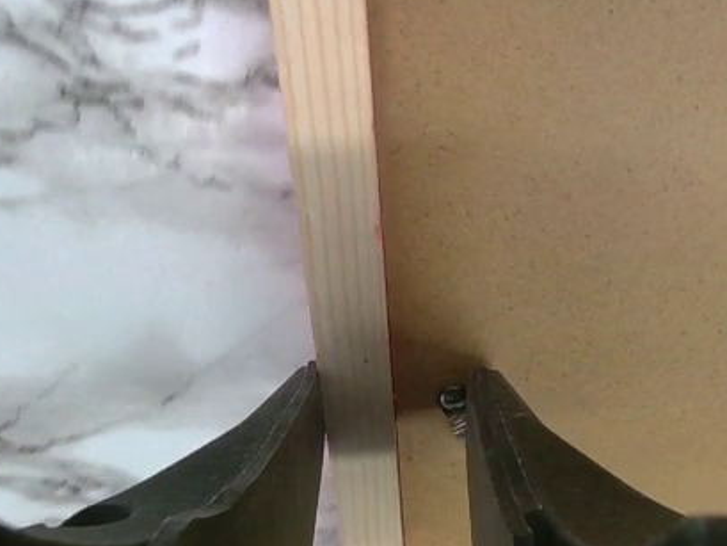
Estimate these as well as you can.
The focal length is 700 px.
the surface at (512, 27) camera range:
12.8 centimeters
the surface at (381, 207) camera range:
14.2 centimeters
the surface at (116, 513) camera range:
7.6 centimeters
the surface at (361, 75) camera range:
12.3 centimeters
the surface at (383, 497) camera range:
16.7 centimeters
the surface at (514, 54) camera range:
13.0 centimeters
